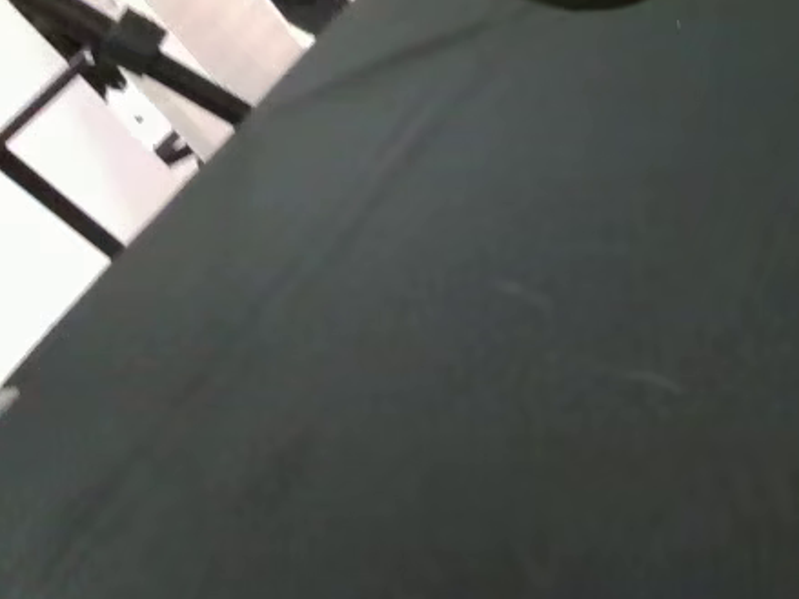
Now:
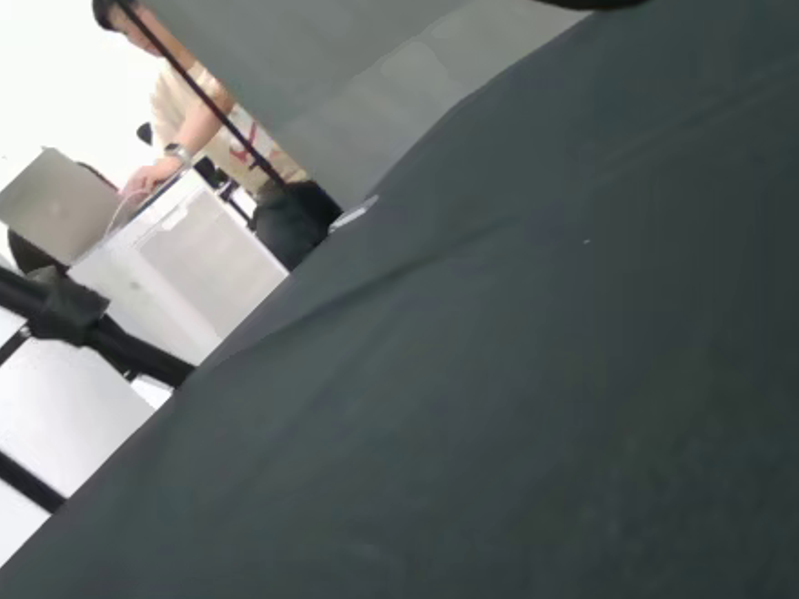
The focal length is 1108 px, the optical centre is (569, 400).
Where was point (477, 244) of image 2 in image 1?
[557, 5]
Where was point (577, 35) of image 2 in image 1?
out of view
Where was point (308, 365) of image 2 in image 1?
[391, 110]
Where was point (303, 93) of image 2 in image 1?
out of view
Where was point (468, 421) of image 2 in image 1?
[583, 173]
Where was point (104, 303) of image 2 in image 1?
[162, 34]
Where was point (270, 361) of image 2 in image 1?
[345, 104]
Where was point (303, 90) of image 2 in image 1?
out of view
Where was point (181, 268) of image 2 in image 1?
out of view
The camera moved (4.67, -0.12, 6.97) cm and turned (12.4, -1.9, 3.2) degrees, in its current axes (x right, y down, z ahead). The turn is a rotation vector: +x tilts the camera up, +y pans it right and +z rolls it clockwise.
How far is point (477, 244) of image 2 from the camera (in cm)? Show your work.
Match in image 1: (557, 5)
Lens distortion: small
Corrected for the turn = (557, 5) rotated by (-12.4, 1.9, -3.2) degrees = (579, 260)
Parallax in x = 579 - 477 = 102 px
Pixels from centre = 579 - 569 = 10 px
Depth = (focal length * move right - pixels from centre * move ahead) / parallax = (1108 * 4.67 - 10 * 6.97) / 102 = (5174.36 - 69.7) / 102 = 5104.66 / 102 = 50.0 cm
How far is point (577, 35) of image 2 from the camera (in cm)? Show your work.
Match in image 1: out of view, so can't triangulate
Depth by eye ≈ 77.0 cm
